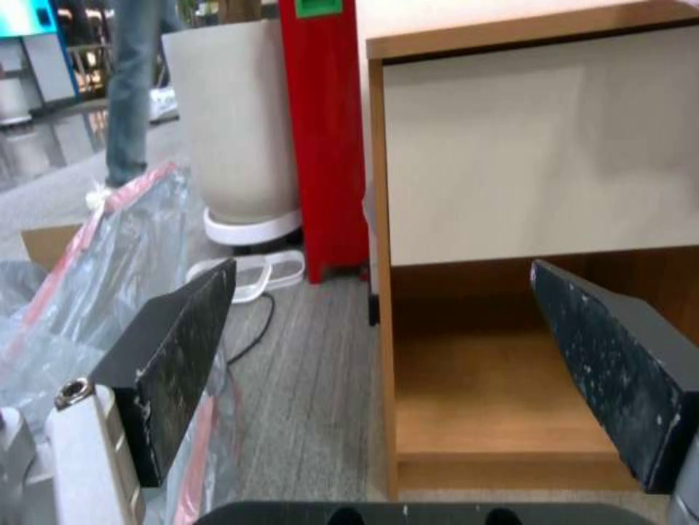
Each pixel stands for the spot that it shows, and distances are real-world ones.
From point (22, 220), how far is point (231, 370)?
67.62 inches

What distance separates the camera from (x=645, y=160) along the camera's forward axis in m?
0.311

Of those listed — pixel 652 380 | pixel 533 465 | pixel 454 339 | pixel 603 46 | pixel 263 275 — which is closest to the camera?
pixel 652 380

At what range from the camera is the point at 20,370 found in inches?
15.46

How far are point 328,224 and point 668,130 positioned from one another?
69.9 cm

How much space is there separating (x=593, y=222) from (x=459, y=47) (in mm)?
184

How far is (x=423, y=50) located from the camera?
0.281m

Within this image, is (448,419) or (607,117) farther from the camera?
(448,419)

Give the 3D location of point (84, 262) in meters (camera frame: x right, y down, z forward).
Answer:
(-0.365, -0.001, 0.484)

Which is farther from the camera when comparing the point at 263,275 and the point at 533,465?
the point at 263,275

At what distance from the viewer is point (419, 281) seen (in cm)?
71.1

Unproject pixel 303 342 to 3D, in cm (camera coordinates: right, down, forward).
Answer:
(-10.2, 12.8, 77.9)

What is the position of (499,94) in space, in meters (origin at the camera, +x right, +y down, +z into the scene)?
(0.127, -0.108, 0.299)

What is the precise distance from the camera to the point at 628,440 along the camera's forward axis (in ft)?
0.264

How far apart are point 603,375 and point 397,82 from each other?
0.831ft

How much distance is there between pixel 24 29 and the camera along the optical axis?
13.623 feet

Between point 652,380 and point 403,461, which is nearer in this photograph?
point 652,380

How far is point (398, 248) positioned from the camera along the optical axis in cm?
35.8

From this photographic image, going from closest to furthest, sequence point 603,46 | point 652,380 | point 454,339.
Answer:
point 652,380
point 603,46
point 454,339

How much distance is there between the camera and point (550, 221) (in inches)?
13.27

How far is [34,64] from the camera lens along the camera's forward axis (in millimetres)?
4276

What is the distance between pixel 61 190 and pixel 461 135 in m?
2.545

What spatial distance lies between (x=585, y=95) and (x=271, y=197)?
836 mm
